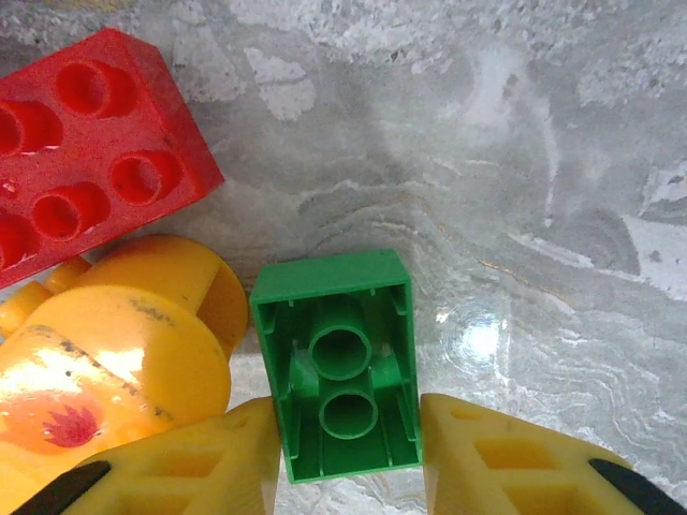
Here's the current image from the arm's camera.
Input: From the camera, how far is pixel column 321, row 210?
(a) 30cm (b) 53cm (c) 10cm (d) 17cm
Output: c
Input: Camera distance of pixel column 103, row 468?
(a) 21cm (b) 14cm (c) 6cm (d) 9cm
Output: c
Input: Say the depth of pixel column 442, row 173.
(a) 10cm (b) 4cm (c) 6cm
Output: a
Input: From where this photo was taken, how far away is pixel column 386, row 126?
(a) 9cm (b) 16cm
Output: a
Input: Estimate the real-world distance between pixel column 321, row 210 and pixel column 474, row 400.
(a) 1cm (b) 2cm (c) 7cm (d) 4cm
Output: c
Input: At what distance from the camera does pixel column 11, row 161 appear?
(a) 8cm (b) 13cm
Output: a
